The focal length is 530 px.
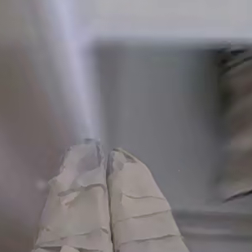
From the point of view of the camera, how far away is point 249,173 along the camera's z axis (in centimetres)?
65.7

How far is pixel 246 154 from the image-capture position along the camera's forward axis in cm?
66.9

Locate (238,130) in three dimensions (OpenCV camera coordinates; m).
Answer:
(0.137, 0.007, 0.692)

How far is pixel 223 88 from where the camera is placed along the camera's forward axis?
0.766m

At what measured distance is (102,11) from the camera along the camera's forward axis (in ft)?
1.037

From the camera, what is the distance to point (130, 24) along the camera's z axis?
315 mm

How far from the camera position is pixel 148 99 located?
0.838 metres

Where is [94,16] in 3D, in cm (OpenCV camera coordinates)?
(-1.9, -6.2, 31.5)

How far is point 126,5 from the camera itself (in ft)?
1.047

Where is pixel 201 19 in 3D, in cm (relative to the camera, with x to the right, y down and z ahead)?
(4.1, -5.9, 31.7)

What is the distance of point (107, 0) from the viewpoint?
0.320 meters

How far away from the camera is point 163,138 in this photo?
811 mm
